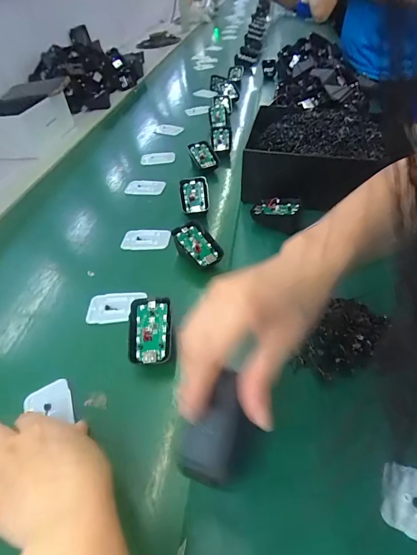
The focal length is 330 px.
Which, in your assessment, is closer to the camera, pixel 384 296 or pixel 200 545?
pixel 200 545

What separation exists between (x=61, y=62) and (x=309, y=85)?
2.351ft

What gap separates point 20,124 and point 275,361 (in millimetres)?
734

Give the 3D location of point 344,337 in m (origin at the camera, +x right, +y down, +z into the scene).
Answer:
(0.135, 0.059, 0.329)

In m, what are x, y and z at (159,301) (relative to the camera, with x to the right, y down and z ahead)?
(-0.052, 0.026, 0.353)

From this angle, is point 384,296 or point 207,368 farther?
point 384,296

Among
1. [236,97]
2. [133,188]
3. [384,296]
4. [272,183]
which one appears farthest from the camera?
[236,97]

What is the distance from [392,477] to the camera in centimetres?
25.1

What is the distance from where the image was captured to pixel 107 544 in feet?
0.550

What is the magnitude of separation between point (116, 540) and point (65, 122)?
2.798 ft

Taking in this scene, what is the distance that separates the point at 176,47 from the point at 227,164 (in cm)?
109.9

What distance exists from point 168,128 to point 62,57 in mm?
466

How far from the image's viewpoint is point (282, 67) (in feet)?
3.295

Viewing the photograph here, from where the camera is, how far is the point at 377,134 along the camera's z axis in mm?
497

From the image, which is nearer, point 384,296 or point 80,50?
point 384,296

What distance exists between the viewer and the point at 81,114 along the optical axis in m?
0.887

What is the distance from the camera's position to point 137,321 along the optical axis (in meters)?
0.347

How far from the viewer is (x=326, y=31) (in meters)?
1.904

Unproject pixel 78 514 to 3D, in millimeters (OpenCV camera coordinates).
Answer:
(-70, 127, 178)

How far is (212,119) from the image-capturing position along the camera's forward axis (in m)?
0.745

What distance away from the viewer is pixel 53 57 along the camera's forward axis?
94.9 cm

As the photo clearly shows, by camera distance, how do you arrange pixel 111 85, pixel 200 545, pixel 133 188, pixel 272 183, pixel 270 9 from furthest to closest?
pixel 270 9, pixel 111 85, pixel 133 188, pixel 272 183, pixel 200 545

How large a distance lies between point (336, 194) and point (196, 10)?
2.082 meters
